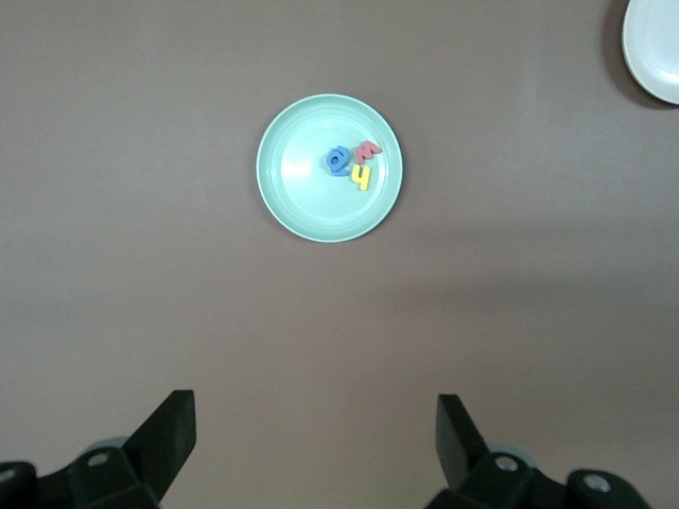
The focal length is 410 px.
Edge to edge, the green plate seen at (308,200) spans 0.20 meters.
